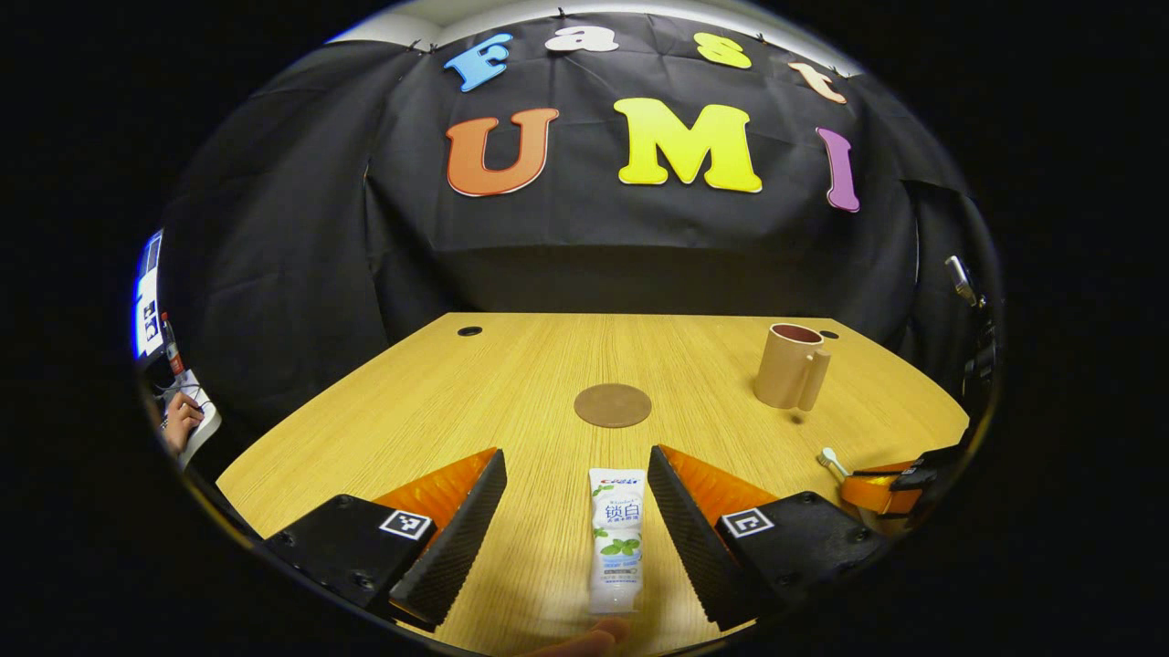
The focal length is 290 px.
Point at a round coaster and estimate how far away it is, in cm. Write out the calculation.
Pixel: (611, 405)
Opposite edges: (573, 406), (651, 406)
Size in the image = 651 - 573 = 78 px
Actual size: about 8.4 cm
Distance = focal length * actual size / size in the image = 290 * 8.4 / 78 = 31.2 cm
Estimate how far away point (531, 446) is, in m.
0.246
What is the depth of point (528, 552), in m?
0.141
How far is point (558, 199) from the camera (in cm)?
55.0
